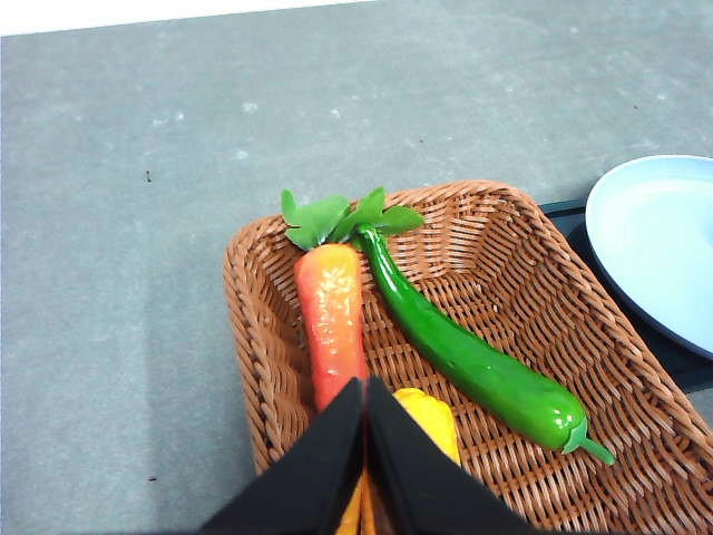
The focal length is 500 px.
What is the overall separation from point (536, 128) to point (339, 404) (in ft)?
1.448

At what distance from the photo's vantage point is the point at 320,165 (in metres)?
0.438

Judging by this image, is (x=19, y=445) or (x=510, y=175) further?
(x=510, y=175)

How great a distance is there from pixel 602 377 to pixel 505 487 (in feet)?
0.250

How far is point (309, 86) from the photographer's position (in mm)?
521

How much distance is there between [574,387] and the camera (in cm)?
28.0

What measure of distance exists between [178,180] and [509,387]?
1.018 ft

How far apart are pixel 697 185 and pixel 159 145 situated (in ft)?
1.508

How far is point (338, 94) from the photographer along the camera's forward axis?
1.684 feet

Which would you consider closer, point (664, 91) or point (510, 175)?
point (510, 175)

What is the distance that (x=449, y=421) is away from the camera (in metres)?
0.235

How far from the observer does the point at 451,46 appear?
58.5 centimetres

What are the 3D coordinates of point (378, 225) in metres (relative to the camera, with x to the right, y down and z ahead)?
(0.004, -0.025, 0.307)

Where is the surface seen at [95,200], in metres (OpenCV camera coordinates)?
(-0.217, -0.053, 0.402)

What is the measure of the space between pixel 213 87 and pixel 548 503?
46.7 cm

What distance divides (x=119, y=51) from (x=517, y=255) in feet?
1.604

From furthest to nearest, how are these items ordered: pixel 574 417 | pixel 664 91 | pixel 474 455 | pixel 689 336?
pixel 664 91 → pixel 689 336 → pixel 474 455 → pixel 574 417

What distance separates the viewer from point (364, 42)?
58.6 centimetres

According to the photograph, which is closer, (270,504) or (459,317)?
(270,504)

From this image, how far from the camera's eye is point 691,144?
0.476 metres

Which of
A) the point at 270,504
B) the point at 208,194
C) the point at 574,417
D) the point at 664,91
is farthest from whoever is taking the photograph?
the point at 664,91

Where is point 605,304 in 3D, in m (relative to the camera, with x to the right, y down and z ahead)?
(0.126, 0.020, 0.273)

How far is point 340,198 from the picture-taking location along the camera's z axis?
0.315m
